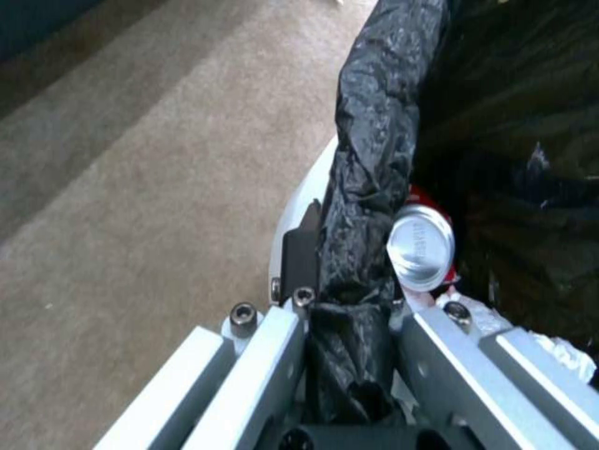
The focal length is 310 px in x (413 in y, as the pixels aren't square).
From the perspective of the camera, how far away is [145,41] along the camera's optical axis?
1.825ft

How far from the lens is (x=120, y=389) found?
37.3cm

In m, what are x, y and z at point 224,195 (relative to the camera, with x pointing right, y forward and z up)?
(-0.121, 0.500, 0.036)

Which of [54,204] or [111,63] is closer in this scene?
[54,204]

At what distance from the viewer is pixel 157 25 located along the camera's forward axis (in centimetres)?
57.6

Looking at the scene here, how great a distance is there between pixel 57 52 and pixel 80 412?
1.404ft

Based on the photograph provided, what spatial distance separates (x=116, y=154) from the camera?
18.52 inches

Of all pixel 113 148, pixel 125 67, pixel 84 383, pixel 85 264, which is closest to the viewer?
pixel 84 383

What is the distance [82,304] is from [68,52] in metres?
0.33

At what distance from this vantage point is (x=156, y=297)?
420 mm

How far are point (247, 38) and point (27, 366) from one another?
0.55 m

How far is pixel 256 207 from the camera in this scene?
1.670 ft

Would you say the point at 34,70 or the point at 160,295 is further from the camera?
the point at 34,70

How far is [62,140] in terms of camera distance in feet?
1.49

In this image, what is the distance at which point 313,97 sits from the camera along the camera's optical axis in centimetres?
63.7

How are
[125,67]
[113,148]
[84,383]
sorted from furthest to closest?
[125,67] > [113,148] > [84,383]

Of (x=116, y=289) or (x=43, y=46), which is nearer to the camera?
(x=116, y=289)

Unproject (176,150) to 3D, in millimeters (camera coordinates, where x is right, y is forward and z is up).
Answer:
(-201, 501, 92)

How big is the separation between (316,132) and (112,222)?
37.1cm

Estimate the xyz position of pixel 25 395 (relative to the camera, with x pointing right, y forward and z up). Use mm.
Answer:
(-313, 346, -147)

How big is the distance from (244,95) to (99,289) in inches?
13.62

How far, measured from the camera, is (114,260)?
0.42 meters

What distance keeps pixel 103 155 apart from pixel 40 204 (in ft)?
0.31
